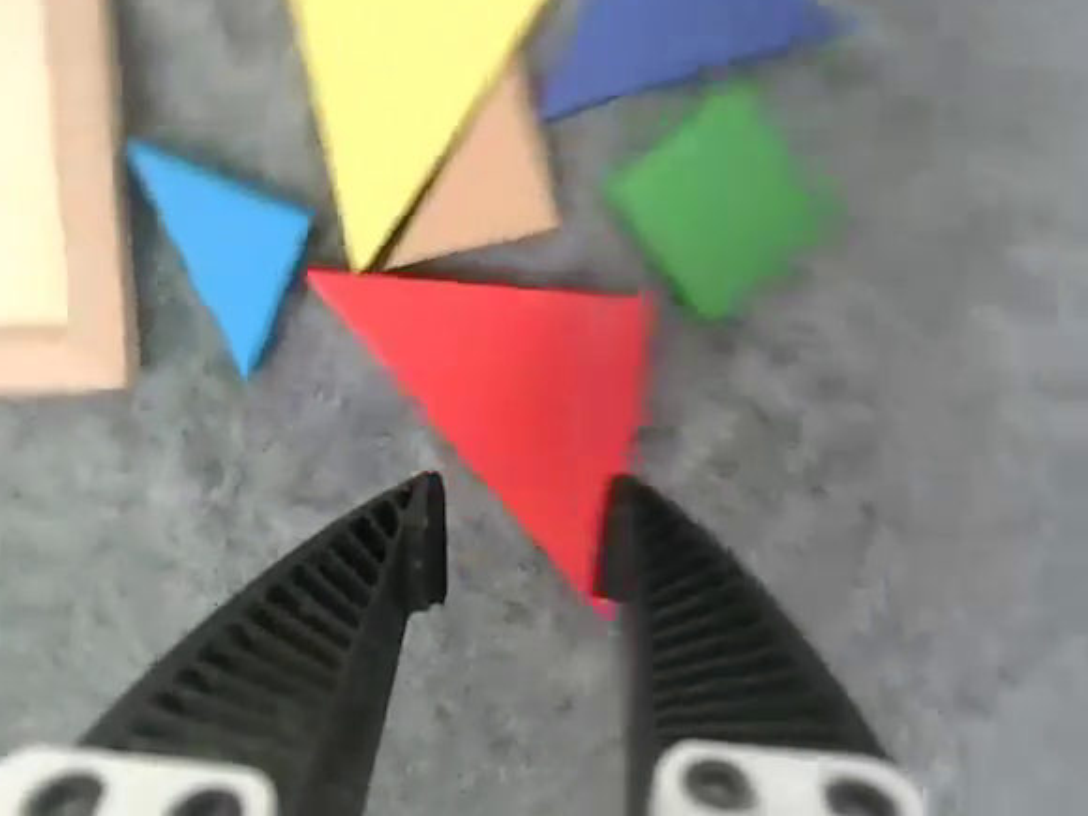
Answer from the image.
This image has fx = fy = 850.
With x increasing toward the image's left edge, which of the green square at pixel 719,205 or the red triangle at pixel 528,376 has the larger x? -> The red triangle.
In the image, which direction should the green square at pixel 719,205 be nudged to increase its distance from the yellow triangle at pixel 415,8, left or right? -> Right.
